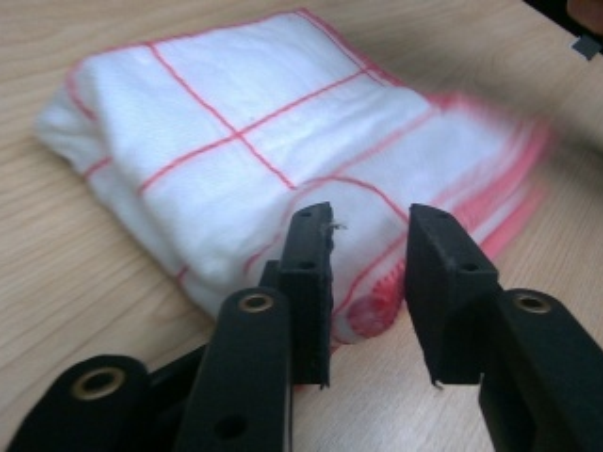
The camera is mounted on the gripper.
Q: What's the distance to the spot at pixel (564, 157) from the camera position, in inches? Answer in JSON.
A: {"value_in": 9.2}
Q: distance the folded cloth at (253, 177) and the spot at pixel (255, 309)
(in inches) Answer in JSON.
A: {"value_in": 2.4}
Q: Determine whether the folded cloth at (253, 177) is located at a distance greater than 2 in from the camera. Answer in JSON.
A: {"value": true}
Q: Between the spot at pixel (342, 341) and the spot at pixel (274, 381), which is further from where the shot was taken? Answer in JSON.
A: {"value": "spot at pixel (342, 341)"}
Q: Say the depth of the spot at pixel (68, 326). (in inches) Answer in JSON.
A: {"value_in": 4.5}
